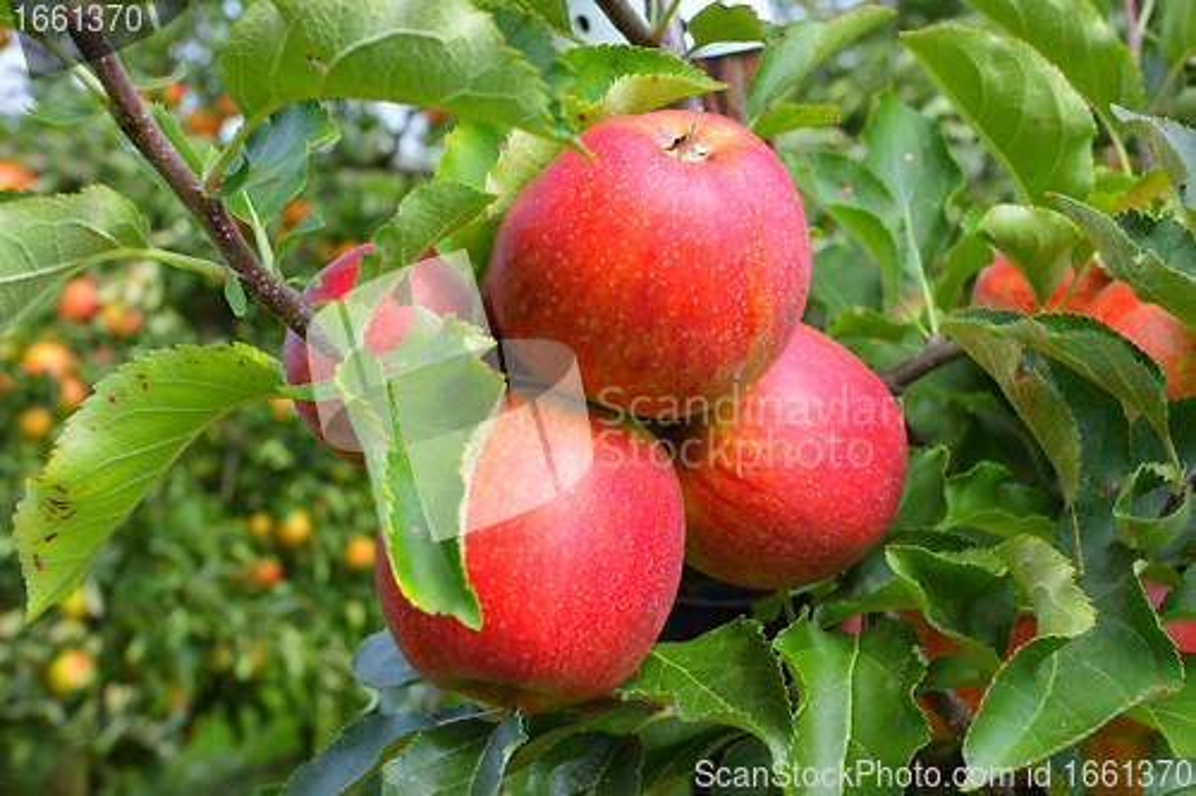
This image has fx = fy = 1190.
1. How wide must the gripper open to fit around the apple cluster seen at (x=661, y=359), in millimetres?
151 mm
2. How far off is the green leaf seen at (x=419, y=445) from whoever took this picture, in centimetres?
25.9 cm
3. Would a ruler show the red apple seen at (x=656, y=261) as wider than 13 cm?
no
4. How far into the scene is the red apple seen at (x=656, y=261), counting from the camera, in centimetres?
27.7 cm
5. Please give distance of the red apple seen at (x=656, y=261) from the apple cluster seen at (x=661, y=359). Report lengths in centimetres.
2.5 cm
